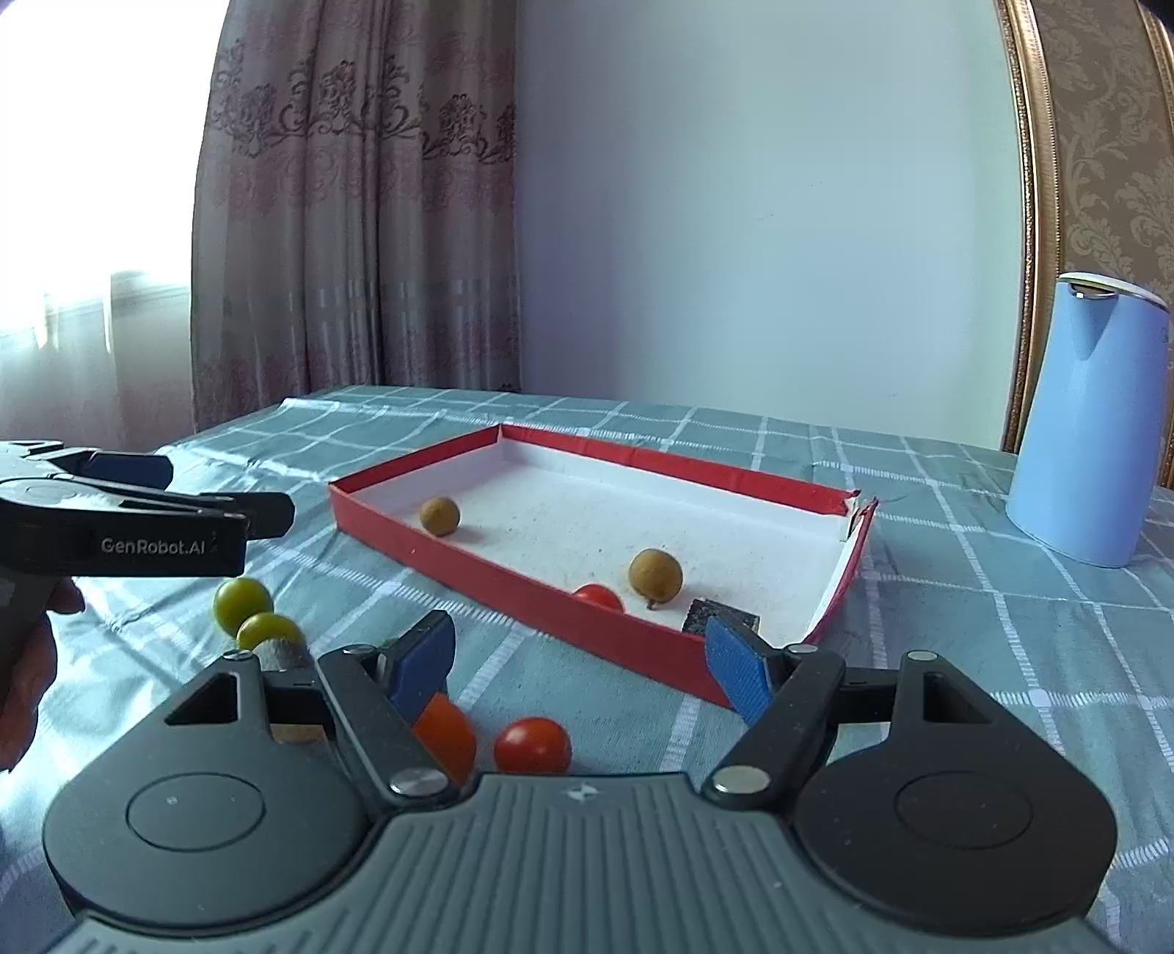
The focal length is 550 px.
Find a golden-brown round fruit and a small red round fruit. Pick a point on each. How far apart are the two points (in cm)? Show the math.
Golden-brown round fruit: at (654, 574), depth: about 28.0 cm
Small red round fruit: at (532, 746), depth: about 17.6 cm
Difference across the image: about 7.1 cm
Depth difference = 28.0 - 17.6 = 10.4 cm
Distance = sqrt(difference across the image^2 + depth difference^2) = sqrt(7.1^2 + 10.4^2) = 12.6 cm
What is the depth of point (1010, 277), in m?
0.74
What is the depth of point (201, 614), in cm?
26.0
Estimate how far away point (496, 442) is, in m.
0.49
